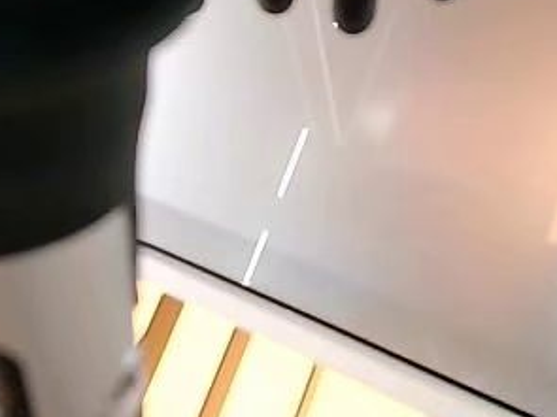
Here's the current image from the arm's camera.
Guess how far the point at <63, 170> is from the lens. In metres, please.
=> 0.064 m
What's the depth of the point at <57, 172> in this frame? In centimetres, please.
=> 6.4 cm
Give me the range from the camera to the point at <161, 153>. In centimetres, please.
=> 62.2 cm
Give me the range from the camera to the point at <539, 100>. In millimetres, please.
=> 552 mm
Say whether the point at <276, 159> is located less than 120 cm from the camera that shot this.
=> yes
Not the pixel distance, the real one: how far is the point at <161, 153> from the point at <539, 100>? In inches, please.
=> 14.8 in
